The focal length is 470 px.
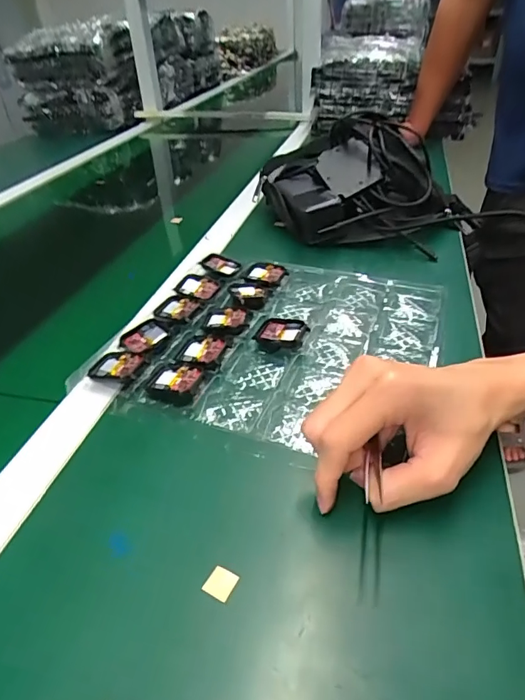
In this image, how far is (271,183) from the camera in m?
0.70

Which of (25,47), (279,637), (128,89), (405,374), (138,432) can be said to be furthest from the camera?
(128,89)

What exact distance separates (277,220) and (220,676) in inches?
22.04

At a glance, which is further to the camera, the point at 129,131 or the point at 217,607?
the point at 129,131

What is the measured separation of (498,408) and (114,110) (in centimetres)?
134.4

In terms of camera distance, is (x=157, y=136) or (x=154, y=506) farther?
(x=157, y=136)

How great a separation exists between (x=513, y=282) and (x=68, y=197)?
1231 mm

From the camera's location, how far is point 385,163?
1.974 ft

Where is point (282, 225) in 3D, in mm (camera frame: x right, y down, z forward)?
(27, -174, 656)

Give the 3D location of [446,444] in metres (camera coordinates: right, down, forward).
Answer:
(0.109, 0.057, 0.280)

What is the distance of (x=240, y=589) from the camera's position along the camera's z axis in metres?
0.26

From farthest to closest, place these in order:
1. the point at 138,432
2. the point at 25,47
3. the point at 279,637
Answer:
the point at 25,47 → the point at 138,432 → the point at 279,637

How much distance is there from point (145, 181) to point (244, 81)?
107.9cm

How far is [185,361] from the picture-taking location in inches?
15.99

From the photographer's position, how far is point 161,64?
150.5 cm

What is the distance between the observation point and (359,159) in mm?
613

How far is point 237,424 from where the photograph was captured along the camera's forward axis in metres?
0.36

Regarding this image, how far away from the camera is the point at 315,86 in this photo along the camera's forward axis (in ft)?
3.54

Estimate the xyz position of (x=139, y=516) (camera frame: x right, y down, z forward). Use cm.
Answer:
(-8.3, 11.3, 31.9)

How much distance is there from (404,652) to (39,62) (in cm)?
148.7

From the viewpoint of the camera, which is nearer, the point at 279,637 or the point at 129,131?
the point at 279,637

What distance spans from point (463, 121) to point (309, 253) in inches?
23.40

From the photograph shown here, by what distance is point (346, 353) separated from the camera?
0.42m
